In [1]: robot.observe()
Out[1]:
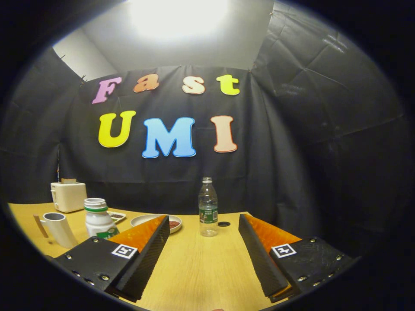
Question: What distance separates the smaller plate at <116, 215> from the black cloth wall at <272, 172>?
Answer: 35 in

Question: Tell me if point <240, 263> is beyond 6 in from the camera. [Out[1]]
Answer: Yes

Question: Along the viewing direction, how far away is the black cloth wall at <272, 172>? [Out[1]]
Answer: 32 in

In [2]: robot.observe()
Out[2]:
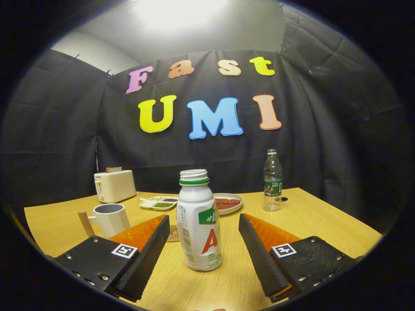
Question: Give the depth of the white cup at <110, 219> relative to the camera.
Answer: 8 in

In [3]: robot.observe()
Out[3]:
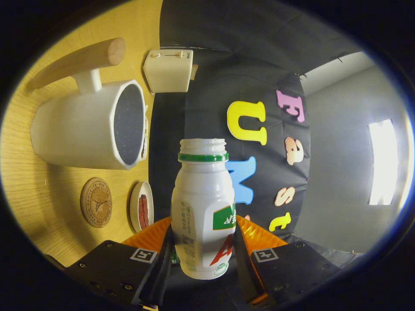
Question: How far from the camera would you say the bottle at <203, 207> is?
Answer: 3 in

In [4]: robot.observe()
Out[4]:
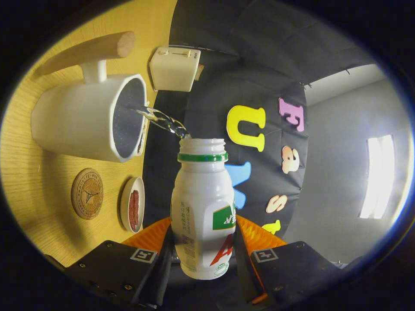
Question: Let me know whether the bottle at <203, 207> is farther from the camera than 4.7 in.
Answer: No

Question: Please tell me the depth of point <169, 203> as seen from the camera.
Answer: 28 in

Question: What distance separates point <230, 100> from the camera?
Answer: 30 in

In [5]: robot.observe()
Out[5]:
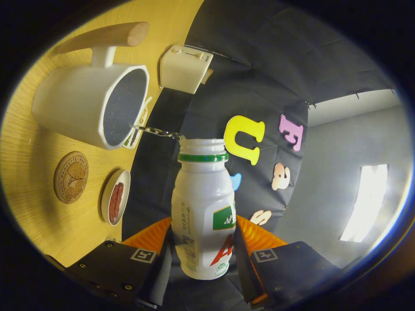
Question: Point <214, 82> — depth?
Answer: 28 in

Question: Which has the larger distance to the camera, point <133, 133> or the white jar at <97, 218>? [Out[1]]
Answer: Point <133, 133>

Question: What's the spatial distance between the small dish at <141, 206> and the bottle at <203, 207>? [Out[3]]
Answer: 15 in

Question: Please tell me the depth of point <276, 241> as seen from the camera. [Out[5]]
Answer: 3 in

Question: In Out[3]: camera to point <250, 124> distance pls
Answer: 31 in

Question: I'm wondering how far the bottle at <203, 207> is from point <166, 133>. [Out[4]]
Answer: 26 in

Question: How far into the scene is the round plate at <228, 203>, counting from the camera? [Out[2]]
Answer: 19 in

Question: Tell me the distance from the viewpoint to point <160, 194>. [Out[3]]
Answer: 28 in

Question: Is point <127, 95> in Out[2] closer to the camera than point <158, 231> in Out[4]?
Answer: No

